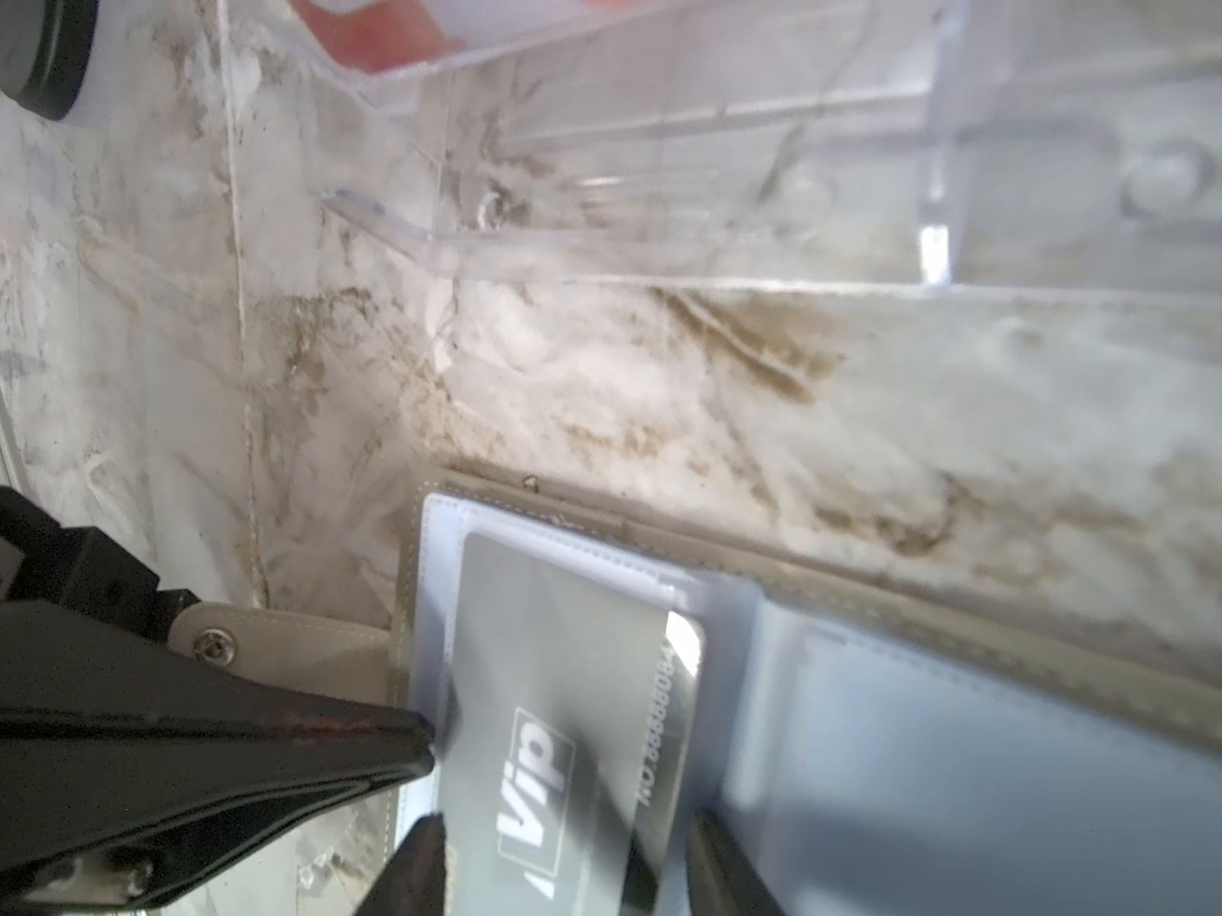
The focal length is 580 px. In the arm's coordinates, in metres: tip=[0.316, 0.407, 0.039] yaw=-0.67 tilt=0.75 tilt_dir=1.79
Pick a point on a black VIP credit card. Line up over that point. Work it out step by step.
Black VIP credit card: at (576, 665)
Where the gripper would land: (605, 821)
Error right in the image ≈ -0.006 m
Error up in the image ≈ 0.025 m
Image right, in the arm's axes = (cos(yaw), sin(yaw)) = (cos(-0.67), sin(-0.67)) = (0.784, -0.621)
Image up, in the arm's axes = (-sin(yaw), cos(yaw)) = (0.621, 0.784)
Move = error right * image right + error up * image up = -0.006 * (0.784, -0.621) + 0.025 * (0.621, 0.784) = (0.011, 0.023) m
Goal = tip + move = (0.316, 0.407) + (0.011, 0.023) = (0.327, 0.430) m
Length of the move = sqrt(0.011^2 + 0.023^2) = 0.025 m
Lined up already (within 0.02 m)? 0.025 >= 0.02, so no
